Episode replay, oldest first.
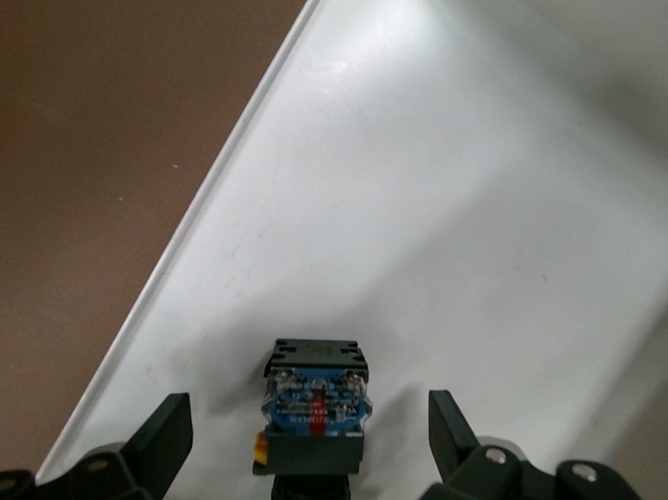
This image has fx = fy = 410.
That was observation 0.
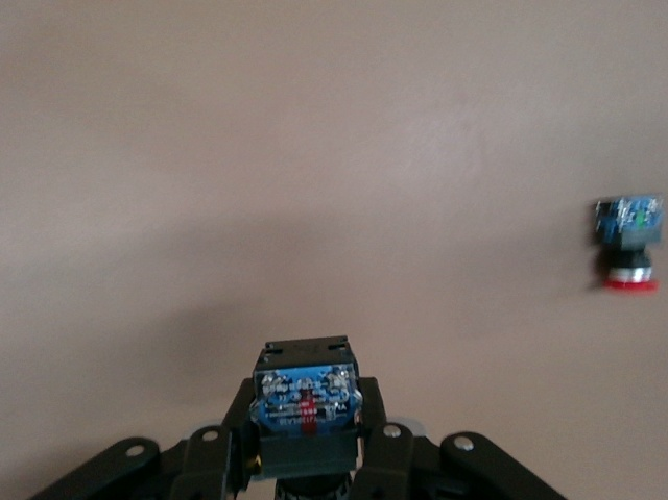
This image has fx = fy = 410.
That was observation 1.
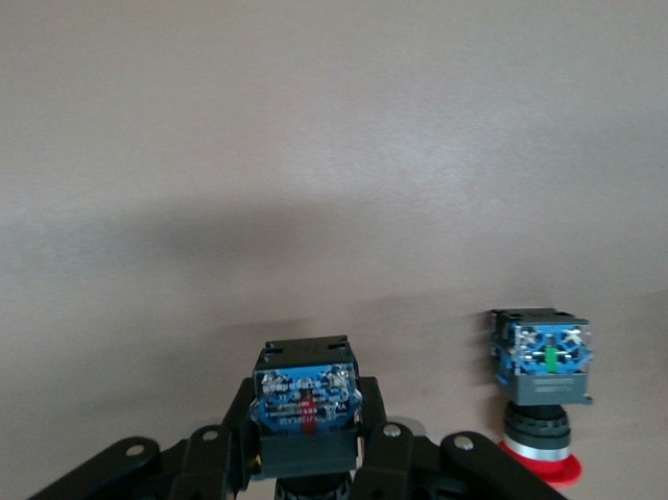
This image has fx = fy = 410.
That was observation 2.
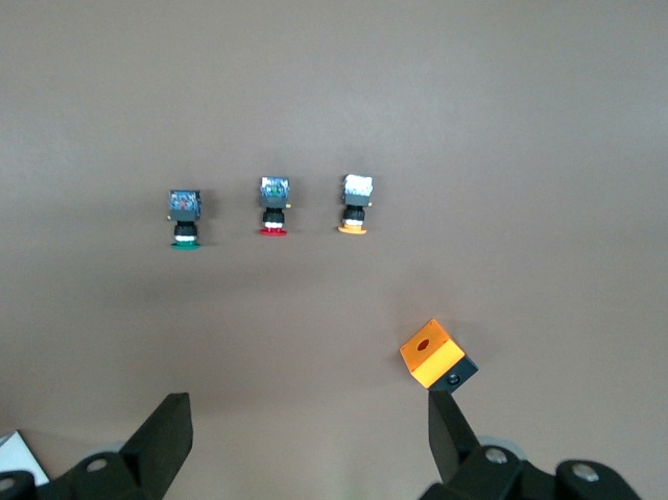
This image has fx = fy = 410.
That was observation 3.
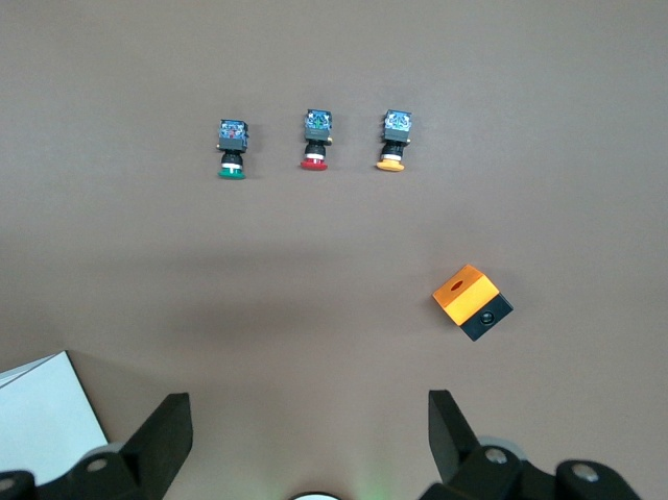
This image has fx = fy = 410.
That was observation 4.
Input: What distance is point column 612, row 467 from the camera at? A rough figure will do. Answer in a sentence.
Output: Relative to the camera, point column 612, row 467 sits at a depth of 66 centimetres.
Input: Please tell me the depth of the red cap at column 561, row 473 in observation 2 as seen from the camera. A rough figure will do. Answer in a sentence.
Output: The z-distance from the camera to the red cap at column 561, row 473 in observation 2 is 18 centimetres.
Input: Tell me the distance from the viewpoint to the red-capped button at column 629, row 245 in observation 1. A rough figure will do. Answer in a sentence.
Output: The red-capped button at column 629, row 245 in observation 1 appears at a camera distance of 31 centimetres.
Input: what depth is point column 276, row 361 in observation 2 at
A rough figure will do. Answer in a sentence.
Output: The depth of point column 276, row 361 in observation 2 is 14 centimetres.
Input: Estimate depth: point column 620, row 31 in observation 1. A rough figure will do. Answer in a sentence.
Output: Along the camera's viewing axis, point column 620, row 31 in observation 1 is 32 centimetres out.
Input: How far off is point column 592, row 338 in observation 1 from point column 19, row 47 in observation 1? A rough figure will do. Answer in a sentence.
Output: The vector from point column 19, row 47 in observation 1 to point column 592, row 338 in observation 1 has a length of 53 centimetres.
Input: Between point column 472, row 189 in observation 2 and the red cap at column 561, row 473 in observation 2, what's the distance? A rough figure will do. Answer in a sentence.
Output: Point column 472, row 189 in observation 2 and the red cap at column 561, row 473 in observation 2 sit about 14 centimetres from each other.
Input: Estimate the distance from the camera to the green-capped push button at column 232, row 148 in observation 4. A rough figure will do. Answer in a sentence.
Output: The estimated depth of the green-capped push button at column 232, row 148 in observation 4 from the camera is 55 centimetres.
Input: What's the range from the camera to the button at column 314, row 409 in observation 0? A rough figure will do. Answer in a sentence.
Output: Measured from the camera, the button at column 314, row 409 in observation 0 is 14 centimetres away.
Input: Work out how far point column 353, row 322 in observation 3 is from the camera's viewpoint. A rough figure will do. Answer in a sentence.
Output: The camera sees point column 353, row 322 in observation 3 at a depth of 60 centimetres.
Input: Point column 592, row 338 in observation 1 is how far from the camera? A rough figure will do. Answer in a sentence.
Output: Point column 592, row 338 in observation 1 has a depth from the camera of 36 centimetres.
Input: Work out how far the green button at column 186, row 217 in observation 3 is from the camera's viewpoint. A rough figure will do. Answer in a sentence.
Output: From the look of it, the green button at column 186, row 217 in observation 3 is 52 centimetres from the camera.
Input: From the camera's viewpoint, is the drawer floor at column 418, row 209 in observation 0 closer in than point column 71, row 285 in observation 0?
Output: Yep.
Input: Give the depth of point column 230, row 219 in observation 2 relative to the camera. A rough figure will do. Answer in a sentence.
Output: The distance from the camera to point column 230, row 219 in observation 2 is 19 centimetres.
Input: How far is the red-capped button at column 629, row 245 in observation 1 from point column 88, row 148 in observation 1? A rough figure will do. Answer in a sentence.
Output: A string stretched from the red-capped button at column 629, row 245 in observation 1 to point column 88, row 148 in observation 1 would measure 44 centimetres.
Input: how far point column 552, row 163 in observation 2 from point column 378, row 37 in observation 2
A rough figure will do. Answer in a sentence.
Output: The actual distance between point column 552, row 163 in observation 2 and point column 378, row 37 in observation 2 is close to 10 centimetres.
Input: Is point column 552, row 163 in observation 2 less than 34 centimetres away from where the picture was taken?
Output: Yep.
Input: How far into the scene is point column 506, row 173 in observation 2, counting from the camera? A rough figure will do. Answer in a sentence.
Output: The camera is separated from point column 506, row 173 in observation 2 by 19 centimetres.
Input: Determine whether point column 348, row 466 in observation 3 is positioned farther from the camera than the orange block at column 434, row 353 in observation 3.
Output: Yep.
